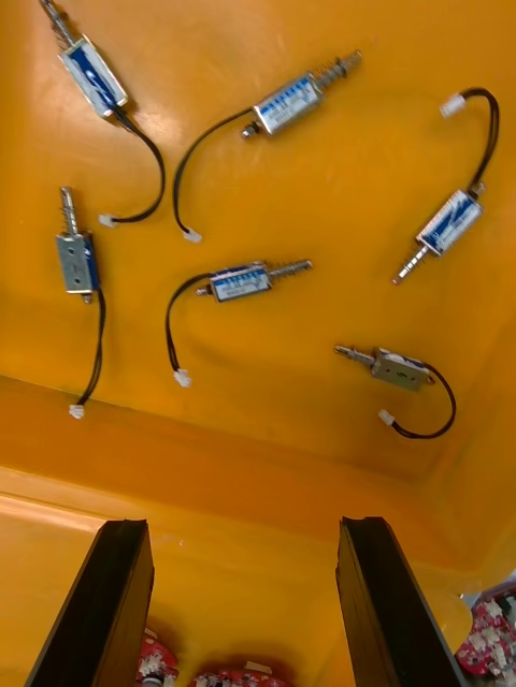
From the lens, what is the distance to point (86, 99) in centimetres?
19.8

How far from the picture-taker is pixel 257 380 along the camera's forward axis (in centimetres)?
25.0

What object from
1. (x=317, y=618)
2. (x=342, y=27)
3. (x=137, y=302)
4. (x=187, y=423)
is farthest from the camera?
(x=317, y=618)

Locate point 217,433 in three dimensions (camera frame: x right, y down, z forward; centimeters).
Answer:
(-1.9, 6.2, 26.1)

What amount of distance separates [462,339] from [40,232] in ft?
0.783

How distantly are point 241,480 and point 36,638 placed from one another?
9.64 inches

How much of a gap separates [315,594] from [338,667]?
0.070 m

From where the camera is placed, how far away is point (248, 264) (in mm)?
224

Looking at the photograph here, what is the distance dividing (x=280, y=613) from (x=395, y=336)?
0.231 m

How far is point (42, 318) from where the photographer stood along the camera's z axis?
0.773 feet

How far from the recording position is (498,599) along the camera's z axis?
295mm

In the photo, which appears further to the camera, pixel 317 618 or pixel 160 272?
pixel 317 618

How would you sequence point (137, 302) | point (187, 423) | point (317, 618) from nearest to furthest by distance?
point (137, 302)
point (187, 423)
point (317, 618)

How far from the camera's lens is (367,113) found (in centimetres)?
20.0

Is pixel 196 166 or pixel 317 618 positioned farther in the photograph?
pixel 317 618

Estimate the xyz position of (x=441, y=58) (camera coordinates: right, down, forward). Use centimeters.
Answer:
(8.9, -12.7, 19.2)

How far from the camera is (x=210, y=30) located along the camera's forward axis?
18.9 centimetres

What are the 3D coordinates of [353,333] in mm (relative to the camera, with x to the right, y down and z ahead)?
(59, 0, 239)

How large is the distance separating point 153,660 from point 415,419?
263 mm

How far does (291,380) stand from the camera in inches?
9.82

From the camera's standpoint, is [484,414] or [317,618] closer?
[484,414]

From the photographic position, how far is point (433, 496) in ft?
0.854

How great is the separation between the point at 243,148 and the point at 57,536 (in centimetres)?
27.8
